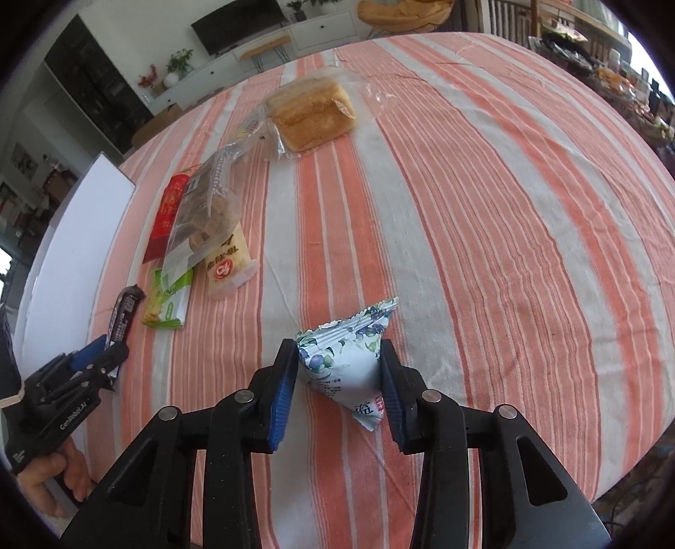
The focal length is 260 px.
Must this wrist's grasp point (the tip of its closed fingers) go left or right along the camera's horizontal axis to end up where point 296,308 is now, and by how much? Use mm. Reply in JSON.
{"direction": "left", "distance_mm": 23}

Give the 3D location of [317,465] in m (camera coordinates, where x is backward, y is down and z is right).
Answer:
(-0.109, 0.095, -0.008)

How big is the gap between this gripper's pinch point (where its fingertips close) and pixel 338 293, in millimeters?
35

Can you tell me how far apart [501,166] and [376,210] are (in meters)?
0.107

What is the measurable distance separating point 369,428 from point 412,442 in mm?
53

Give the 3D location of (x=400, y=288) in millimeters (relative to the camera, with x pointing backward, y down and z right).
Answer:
(-139, 4, 37)

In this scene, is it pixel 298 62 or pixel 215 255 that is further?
pixel 298 62

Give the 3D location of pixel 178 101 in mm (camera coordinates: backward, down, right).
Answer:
(-1979, -1957, -1696)

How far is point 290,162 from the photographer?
21.7 cm

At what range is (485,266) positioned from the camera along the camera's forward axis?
0.424ft

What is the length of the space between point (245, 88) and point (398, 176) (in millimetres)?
422

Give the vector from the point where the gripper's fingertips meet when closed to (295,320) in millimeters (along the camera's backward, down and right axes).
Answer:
(-20, -13, -23)

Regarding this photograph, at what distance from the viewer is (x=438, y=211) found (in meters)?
0.152

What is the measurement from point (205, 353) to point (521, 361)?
0.624ft

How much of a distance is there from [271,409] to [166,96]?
327.7 centimetres

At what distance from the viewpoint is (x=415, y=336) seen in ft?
0.412

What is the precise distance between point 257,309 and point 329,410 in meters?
0.077

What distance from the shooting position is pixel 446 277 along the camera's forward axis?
134 millimetres

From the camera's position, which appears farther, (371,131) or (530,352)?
(371,131)

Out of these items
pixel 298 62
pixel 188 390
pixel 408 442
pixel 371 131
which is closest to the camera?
pixel 408 442

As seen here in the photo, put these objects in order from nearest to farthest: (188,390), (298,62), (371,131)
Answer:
(188,390)
(371,131)
(298,62)

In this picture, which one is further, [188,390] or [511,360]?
[188,390]

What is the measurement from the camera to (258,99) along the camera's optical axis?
32.6 centimetres

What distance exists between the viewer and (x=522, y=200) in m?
0.137

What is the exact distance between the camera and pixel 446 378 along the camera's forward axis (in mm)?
112

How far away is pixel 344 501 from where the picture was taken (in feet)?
0.318

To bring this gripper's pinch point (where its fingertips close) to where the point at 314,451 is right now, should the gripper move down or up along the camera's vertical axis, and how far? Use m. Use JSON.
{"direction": "down", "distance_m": 0.052}
